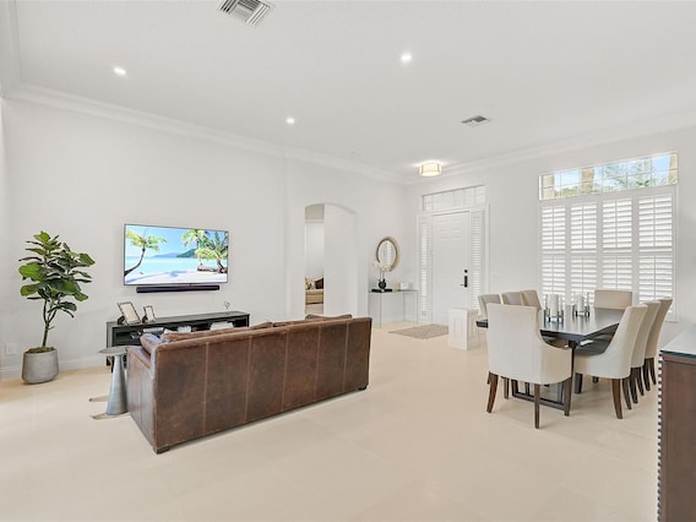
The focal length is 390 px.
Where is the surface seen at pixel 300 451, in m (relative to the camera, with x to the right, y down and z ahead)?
(-0.32, 1.31, 2.68)

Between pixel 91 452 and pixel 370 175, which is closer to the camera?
pixel 91 452

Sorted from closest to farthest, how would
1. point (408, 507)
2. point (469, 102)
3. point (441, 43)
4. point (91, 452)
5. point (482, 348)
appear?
point (408, 507) → point (91, 452) → point (441, 43) → point (469, 102) → point (482, 348)

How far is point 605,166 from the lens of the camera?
5.92 m

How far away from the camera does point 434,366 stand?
192 inches

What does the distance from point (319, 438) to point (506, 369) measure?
1680 mm

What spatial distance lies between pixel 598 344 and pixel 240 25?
4392mm

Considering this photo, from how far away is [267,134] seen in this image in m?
5.85

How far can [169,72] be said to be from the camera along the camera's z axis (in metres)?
3.98

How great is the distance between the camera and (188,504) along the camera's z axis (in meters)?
2.08

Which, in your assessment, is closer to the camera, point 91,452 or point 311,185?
point 91,452

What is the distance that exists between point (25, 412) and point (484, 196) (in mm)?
7132

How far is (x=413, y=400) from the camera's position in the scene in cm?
369

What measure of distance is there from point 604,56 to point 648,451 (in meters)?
3.36

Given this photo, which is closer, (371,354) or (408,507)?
(408,507)

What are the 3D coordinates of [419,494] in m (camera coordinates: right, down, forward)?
(0.40, 1.31, 2.19)

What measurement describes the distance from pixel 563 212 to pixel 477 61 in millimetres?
3592

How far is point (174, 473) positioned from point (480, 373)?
343 cm

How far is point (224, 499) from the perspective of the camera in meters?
2.13

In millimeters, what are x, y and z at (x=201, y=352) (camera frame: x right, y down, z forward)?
(-1037, 646, 2752)

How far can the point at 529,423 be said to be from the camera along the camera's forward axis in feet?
10.5

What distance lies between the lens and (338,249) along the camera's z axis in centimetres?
828

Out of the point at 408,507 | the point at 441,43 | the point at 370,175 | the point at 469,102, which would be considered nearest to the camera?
the point at 408,507
